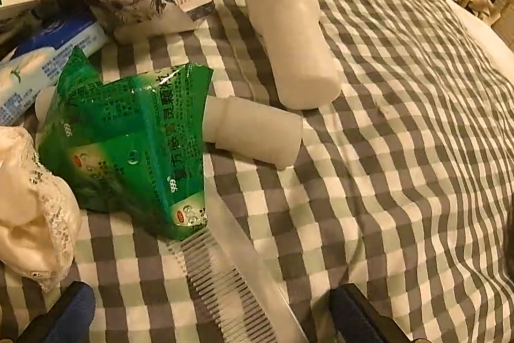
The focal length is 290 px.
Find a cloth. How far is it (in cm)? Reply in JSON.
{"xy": [394, 197], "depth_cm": 11.7}
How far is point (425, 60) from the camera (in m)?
0.16
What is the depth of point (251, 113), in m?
0.11
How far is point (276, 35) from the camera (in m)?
0.13
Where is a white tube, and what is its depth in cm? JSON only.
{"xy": [259, 132], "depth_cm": 11.4}
